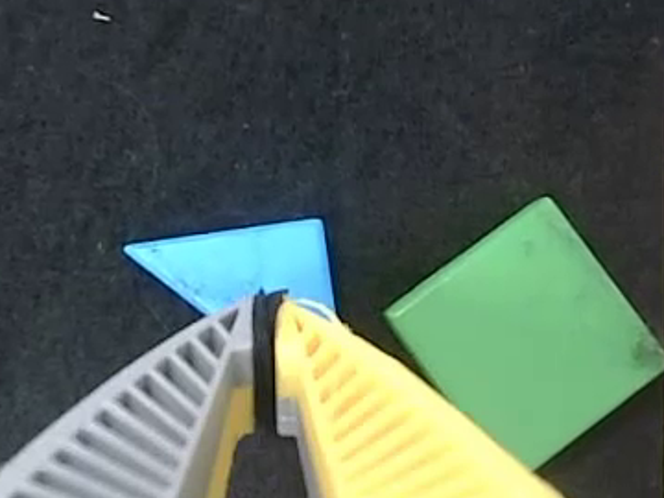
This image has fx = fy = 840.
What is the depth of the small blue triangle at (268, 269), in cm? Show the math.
Real size ≈ 2.8 cm
Edge pixels: (165, 284), (328, 262)
Size in the image = √((328 - 165)² + (284 - 262)²) = 164 px
Distance = focal length · real size / size in the image = 840 · 2.8 / 164 = 14.3 cm
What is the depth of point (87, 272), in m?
0.15
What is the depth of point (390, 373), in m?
0.10
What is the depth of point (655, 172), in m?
0.15
